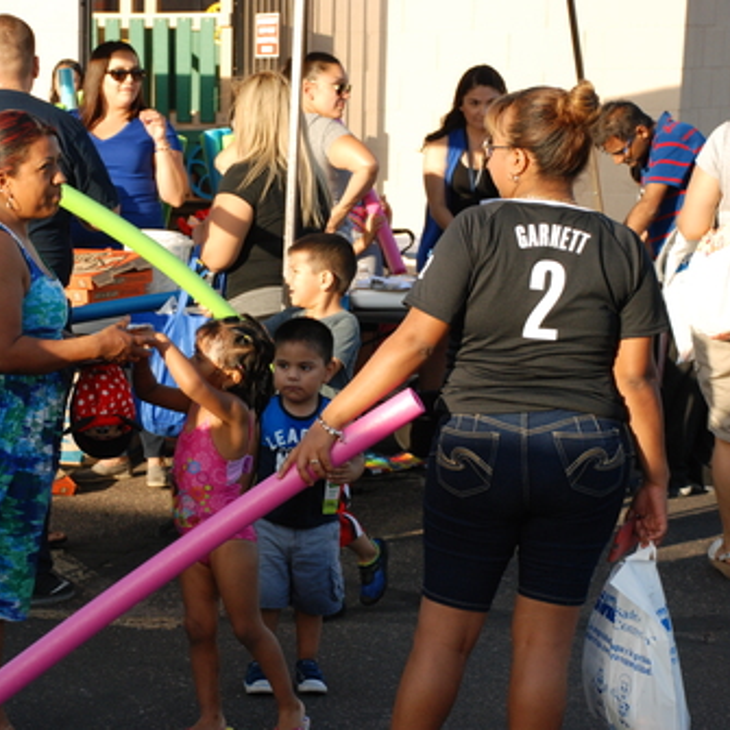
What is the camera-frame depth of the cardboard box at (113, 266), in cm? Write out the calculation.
Opposite edges: (73, 269), (150, 266)
True span parallel to the image plane: about 32.0 cm
Apparent span = sqrt((150 - 73)^2 + (269 - 266)^2) = 77 px
Focal length: about 1340 px
Distance from the camera = focal length * true span / apparent span = 1340 * 32.0 / 77 = 556.9 cm
